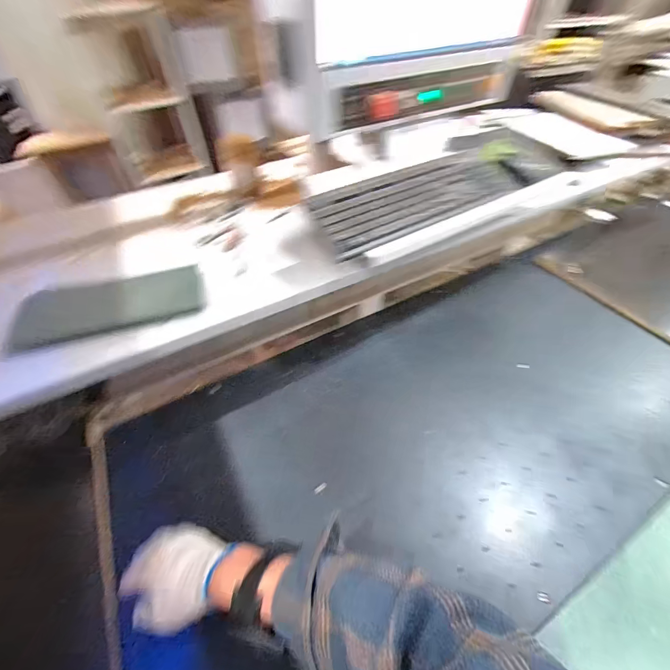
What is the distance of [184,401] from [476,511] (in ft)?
1.870

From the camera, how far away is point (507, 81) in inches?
30.01

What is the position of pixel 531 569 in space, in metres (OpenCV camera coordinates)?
(0.285, 0.341, 0.469)

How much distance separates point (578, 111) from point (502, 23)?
2.415 feet

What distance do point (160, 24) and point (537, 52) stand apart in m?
1.416

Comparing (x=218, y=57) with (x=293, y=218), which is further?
(x=218, y=57)

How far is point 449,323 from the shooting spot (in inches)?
30.61

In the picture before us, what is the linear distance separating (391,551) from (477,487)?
0.603 ft

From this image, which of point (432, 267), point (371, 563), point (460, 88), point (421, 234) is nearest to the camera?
point (371, 563)

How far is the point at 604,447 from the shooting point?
588 millimetres

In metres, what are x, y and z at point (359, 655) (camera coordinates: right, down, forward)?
(0.020, 0.254, 0.256)

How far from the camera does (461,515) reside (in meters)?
0.529

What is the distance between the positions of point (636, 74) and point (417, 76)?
2273 mm

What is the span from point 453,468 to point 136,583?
1.630ft

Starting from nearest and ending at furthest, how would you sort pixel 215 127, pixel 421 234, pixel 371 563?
pixel 371 563 < pixel 421 234 < pixel 215 127

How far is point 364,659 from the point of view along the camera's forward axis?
254 mm

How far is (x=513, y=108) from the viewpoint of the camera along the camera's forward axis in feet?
4.272

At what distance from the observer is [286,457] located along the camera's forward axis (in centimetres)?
62.3

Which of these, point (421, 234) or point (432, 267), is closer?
point (421, 234)

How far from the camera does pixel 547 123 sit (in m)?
1.244

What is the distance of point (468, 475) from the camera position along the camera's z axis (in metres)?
0.569

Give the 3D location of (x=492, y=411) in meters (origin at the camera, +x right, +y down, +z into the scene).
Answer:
(0.313, 0.151, 0.642)

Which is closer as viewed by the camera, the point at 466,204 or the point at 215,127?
the point at 466,204
